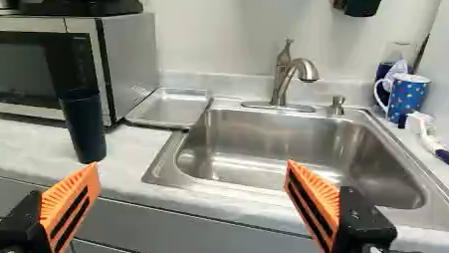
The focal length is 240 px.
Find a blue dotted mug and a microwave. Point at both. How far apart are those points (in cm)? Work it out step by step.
Blue dotted mug: at (410, 89), depth ≈ 68.3 cm
Microwave: at (20, 60), depth ≈ 67.0 cm
Offset in the image plane ≈ 112.7 cm
Depth offset = 68.3 - 67.0 = 1.3 cm
Distance = √(offset in the image plane² + depth offset²) = √(112.7² + 1.3²) = 112.7 cm
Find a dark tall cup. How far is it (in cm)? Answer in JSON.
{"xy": [80, 105], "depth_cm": 50.6}
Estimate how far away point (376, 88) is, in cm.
78.1
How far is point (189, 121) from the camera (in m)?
0.771
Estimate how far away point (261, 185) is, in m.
0.802
